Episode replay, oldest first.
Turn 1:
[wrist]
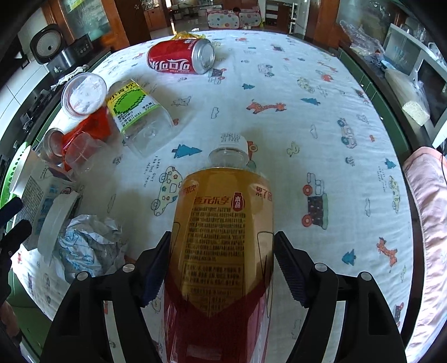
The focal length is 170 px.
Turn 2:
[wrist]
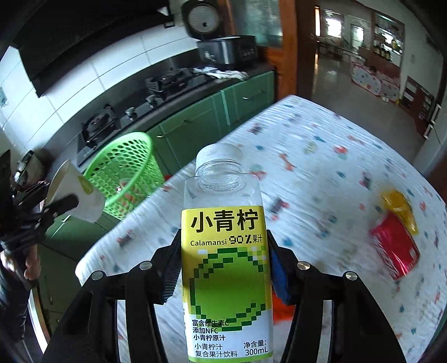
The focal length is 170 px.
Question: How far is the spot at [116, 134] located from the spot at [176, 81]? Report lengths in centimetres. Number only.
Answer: 40.8

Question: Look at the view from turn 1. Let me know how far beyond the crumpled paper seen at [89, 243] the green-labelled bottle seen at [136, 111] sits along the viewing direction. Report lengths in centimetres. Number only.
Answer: 5.2

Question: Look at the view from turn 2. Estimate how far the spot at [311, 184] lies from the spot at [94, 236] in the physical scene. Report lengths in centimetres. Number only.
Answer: 92.2

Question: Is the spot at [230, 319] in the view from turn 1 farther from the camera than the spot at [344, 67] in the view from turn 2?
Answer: nope

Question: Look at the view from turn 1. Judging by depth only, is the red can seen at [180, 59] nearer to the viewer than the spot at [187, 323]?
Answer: nope

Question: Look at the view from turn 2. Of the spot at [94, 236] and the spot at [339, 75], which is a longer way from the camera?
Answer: spot at [339, 75]

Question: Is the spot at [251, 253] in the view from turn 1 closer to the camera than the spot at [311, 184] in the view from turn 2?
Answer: yep

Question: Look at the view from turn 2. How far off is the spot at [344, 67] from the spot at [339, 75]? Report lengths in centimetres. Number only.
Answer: 102.5

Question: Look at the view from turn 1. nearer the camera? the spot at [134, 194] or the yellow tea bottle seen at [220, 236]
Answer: yellow tea bottle seen at [220, 236]

